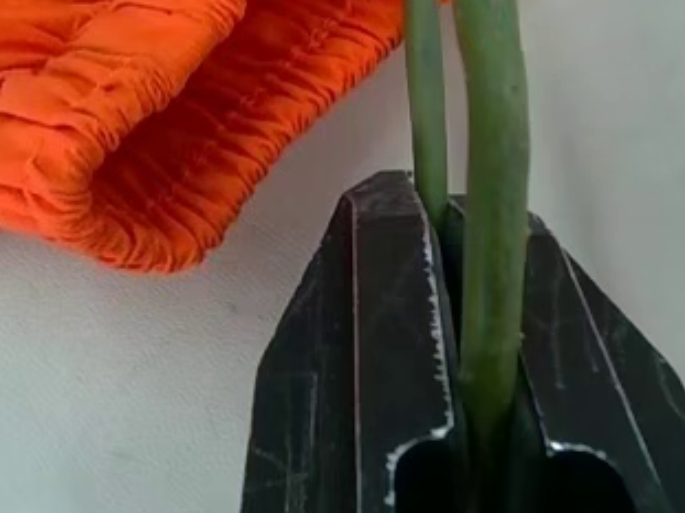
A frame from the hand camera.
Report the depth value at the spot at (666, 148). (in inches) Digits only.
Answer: 4.5
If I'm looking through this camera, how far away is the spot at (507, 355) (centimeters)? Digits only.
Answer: 6.5
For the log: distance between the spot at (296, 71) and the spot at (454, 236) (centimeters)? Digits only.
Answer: 3.5
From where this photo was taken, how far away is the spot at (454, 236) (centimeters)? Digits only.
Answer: 7.7
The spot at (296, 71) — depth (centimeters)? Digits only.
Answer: 10.1
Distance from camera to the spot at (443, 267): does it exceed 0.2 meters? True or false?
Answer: False.
